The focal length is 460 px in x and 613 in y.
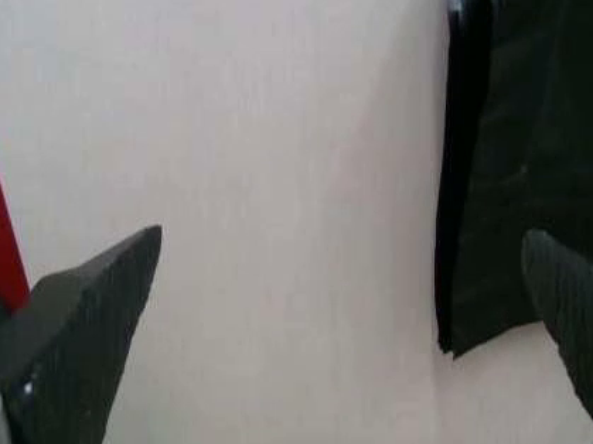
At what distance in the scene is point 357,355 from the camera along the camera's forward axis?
1.749 ft

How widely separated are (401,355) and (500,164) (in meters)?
0.208

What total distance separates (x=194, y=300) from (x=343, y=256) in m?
0.172

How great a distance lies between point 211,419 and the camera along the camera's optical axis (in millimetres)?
560

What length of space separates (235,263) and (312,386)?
5.86 inches

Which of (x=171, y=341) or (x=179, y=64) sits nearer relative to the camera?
(x=179, y=64)

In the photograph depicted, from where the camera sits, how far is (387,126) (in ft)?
1.516

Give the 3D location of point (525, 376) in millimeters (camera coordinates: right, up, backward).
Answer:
(279, -141, -540)

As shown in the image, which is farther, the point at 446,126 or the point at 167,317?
the point at 167,317

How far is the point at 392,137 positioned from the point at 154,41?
0.244 metres

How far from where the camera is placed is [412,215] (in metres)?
0.487

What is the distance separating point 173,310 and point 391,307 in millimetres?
248

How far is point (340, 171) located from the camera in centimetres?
47.5

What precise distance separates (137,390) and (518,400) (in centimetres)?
46.6

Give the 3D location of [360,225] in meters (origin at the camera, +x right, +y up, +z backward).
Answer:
(0.070, -0.004, -0.491)

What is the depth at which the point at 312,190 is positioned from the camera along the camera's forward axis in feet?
1.577

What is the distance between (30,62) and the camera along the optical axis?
0.450m

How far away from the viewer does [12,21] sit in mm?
440

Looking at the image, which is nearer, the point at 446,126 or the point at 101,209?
the point at 446,126

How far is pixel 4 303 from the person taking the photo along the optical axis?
670mm

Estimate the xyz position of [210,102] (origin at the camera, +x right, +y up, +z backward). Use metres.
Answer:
(-0.084, 0.088, -0.459)
